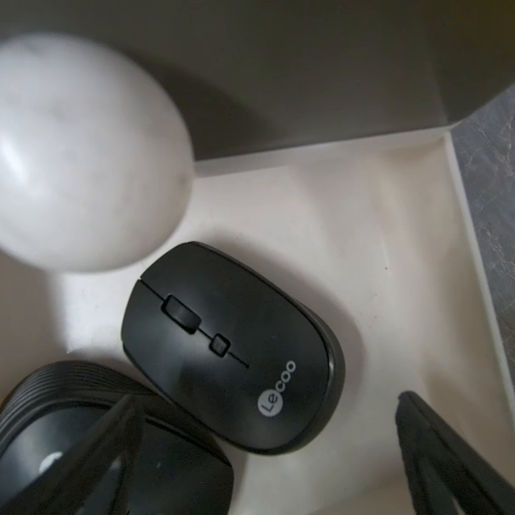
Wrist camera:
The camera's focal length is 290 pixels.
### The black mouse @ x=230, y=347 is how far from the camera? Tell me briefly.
It's about 4.4 inches away.

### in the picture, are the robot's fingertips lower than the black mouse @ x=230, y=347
Yes.

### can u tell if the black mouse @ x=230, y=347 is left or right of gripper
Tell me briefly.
left

